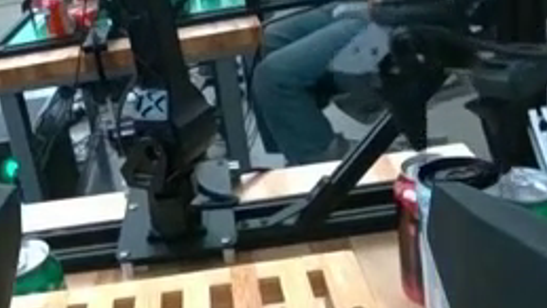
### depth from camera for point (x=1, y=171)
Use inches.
86.4in.

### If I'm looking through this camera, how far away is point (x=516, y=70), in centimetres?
48.3cm.

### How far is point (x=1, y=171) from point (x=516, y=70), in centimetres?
202.2cm.

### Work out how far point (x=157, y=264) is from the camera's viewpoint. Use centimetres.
71.8cm.

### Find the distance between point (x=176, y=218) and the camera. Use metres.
0.731m.

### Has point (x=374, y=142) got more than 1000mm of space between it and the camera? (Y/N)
N.

